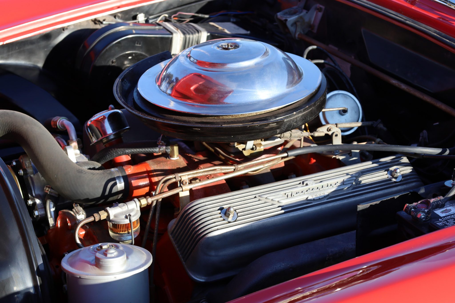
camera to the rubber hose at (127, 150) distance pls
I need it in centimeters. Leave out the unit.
123.4
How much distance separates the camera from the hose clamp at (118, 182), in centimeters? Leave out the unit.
119.4
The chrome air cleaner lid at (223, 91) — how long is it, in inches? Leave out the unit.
15.4
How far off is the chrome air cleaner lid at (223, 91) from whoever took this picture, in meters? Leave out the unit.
1.123
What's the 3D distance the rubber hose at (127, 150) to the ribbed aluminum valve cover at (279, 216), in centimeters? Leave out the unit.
34.5
